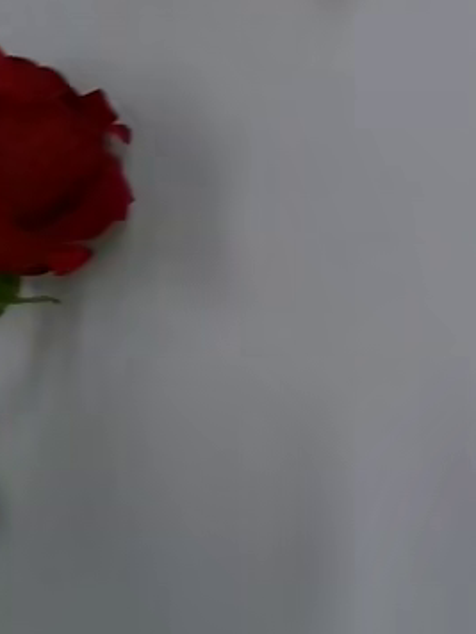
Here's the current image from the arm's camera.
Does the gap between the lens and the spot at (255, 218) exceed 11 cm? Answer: yes
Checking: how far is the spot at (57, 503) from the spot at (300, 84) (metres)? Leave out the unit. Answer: 0.155
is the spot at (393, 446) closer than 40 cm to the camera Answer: yes
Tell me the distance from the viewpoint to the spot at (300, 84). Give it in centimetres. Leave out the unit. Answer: 20.8
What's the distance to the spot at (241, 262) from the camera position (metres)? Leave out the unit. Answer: 0.216
